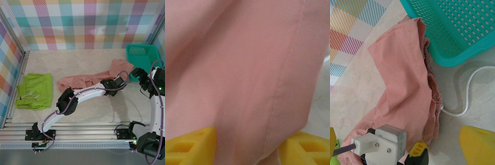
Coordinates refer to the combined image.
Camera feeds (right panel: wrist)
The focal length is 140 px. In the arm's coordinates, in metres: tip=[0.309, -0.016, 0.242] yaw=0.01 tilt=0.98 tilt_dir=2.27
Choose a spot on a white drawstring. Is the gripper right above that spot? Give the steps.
White drawstring: at (467, 91)
Where the gripper would land: (480, 121)
Offset right in the image ≈ -0.015 m
Offset up in the image ≈ 0.059 m
Image right, in the arm's axes = (cos(yaw), sin(yaw)) = (cos(0.01), sin(0.01)) = (1.000, 0.010)
Image up, in the arm's axes = (-sin(yaw), cos(yaw)) = (-0.010, 1.000)
Move = offset right × image right + offset up × image up = -0.015 × (1.000, 0.010) + 0.059 × (-0.010, 1.000) = (-0.016, 0.059) m
Goal = tip + move = (0.309, -0.016) + (-0.016, 0.059) = (0.293, 0.043) m
Distance to move = √((-0.016)² + 0.059²) = 0.061 m
Lined up (within 0.02 m)? 0.061 ≥ 0.02, so no
